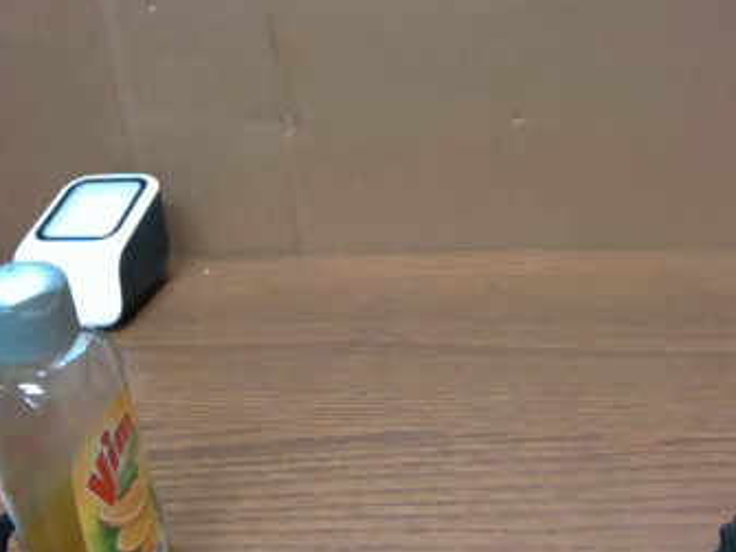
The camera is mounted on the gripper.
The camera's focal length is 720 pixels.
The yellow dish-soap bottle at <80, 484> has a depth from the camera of twenty-five centimetres.
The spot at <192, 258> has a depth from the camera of sixty-seven centimetres.
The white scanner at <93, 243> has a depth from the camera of fifty-four centimetres.
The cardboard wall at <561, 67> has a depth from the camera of fifty-five centimetres.
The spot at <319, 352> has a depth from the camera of forty-nine centimetres.
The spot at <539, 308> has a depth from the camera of fifty-two centimetres.
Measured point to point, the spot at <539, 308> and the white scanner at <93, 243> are thirty-four centimetres apart.
